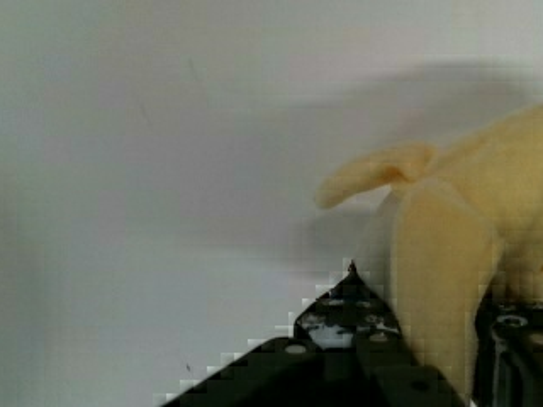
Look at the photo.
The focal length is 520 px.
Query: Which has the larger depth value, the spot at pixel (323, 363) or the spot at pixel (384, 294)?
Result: the spot at pixel (384, 294)
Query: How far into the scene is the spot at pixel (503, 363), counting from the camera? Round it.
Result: 12 centimeters
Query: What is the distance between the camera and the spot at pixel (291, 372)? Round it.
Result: 10 centimeters
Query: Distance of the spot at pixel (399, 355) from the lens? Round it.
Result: 11 centimeters
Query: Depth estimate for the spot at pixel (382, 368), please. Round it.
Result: 9 centimeters
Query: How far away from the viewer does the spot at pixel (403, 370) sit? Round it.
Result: 9 centimeters
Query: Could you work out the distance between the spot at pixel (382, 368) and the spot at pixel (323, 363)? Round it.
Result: 2 centimeters
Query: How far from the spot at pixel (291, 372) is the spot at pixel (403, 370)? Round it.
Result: 2 centimeters
